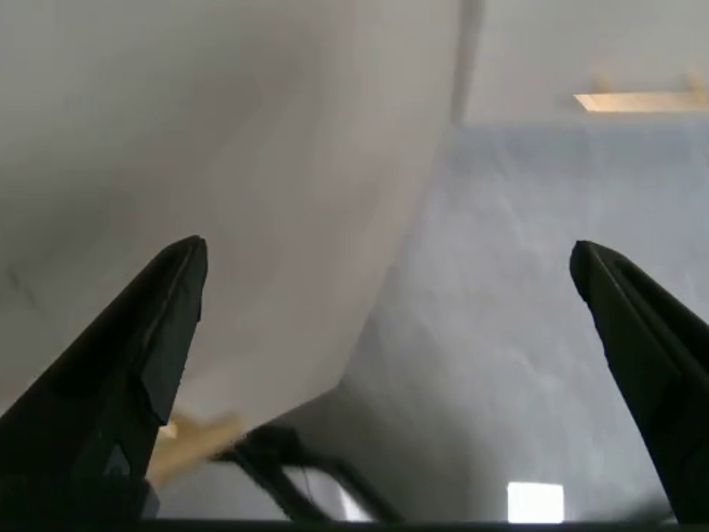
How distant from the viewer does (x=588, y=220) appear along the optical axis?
69.9 centimetres

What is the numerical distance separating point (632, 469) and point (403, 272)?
16.43 inches

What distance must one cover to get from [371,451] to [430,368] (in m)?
0.156

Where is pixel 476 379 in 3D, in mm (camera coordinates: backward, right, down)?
(-709, 178, 166)

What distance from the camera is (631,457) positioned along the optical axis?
66.1cm

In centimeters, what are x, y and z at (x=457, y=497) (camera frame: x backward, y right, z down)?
(-69.2, 14.7, 33.3)

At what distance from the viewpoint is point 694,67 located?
0.459 metres

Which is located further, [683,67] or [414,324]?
[414,324]

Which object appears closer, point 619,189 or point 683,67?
point 683,67

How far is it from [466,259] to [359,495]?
0.375 metres

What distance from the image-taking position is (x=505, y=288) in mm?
719

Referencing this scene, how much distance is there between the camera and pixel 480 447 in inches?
27.42

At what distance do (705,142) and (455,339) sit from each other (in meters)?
0.448

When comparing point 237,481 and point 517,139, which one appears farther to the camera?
point 517,139

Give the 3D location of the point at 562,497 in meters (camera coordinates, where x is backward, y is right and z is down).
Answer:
(-0.677, 0.293, 0.327)

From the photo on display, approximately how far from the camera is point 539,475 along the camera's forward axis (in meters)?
0.682

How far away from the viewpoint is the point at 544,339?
70.3 centimetres

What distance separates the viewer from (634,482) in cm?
65.5

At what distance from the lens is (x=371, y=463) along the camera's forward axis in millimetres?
729

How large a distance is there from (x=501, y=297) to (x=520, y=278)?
0.041 m

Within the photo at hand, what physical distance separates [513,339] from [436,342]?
0.367 ft
